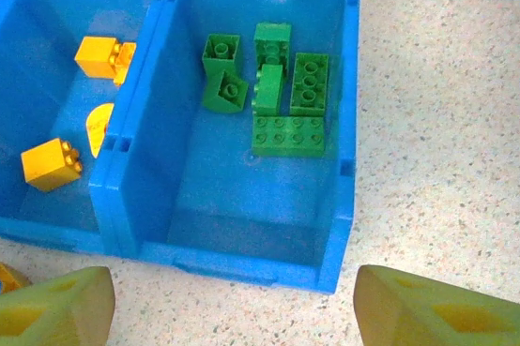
From what you can see, is the yellow lego at 52,166 too wide to fit between fingers opened to 3.1 centimetres? -> yes
Image-space vertical direction of the yellow brick at 96,56 relative to the yellow lego at 52,166: up or down? -> up
Does the width of the yellow brick at 96,56 fall short of 9 centimetres? -> yes
